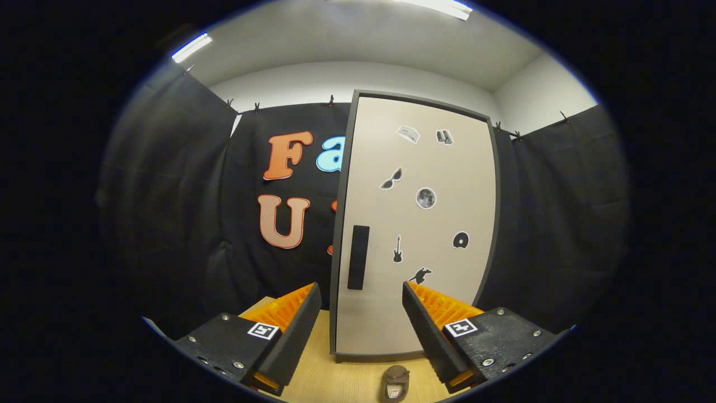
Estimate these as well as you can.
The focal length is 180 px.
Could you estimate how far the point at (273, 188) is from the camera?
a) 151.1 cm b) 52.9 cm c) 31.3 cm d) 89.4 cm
d
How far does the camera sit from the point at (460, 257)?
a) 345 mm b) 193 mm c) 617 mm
a
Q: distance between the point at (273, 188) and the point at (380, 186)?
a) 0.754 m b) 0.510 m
a
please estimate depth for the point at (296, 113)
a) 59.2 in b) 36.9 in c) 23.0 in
b
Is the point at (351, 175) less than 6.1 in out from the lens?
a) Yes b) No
b
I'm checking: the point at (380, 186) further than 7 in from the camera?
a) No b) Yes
b
